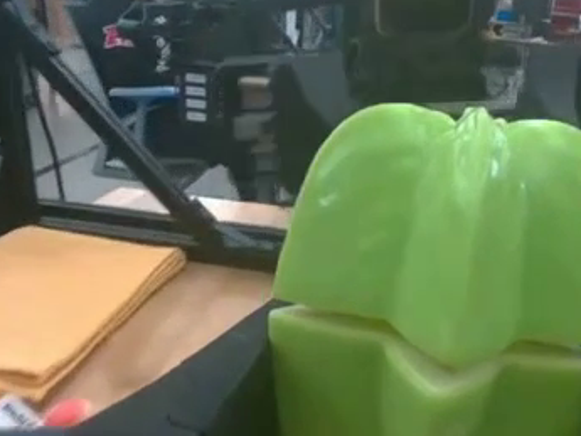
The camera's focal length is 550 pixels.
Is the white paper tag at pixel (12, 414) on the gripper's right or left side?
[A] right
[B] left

B

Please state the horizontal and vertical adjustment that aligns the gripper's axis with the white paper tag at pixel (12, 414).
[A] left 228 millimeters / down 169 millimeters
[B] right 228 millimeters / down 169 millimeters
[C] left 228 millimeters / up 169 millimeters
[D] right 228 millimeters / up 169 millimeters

A

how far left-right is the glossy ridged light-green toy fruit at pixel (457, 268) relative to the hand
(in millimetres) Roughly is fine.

Right 3 millimeters

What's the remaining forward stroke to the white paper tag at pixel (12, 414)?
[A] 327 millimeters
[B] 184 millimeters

B

